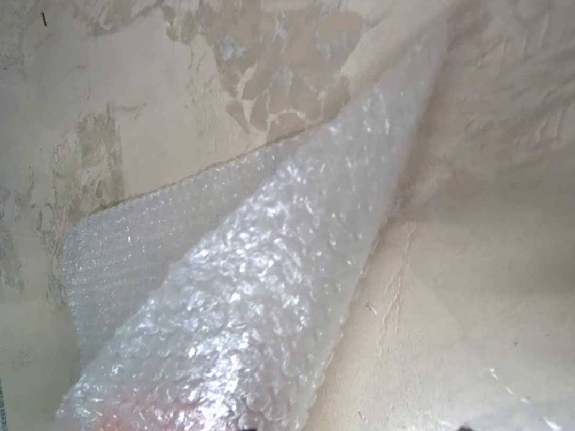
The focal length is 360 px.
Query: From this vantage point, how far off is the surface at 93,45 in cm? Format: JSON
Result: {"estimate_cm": 35.4}
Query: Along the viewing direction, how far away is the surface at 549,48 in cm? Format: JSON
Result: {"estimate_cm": 12.1}
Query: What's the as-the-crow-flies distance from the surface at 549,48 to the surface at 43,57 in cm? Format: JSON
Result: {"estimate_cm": 45.8}
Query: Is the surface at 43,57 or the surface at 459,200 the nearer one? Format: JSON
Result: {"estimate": "surface at 459,200"}
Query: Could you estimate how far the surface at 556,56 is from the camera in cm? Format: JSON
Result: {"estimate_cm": 11.9}
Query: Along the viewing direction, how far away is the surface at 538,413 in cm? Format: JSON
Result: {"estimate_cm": 12.0}
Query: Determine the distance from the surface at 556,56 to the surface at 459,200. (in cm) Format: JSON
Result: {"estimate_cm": 5.8}
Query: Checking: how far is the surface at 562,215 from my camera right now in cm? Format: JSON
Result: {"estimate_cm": 11.7}
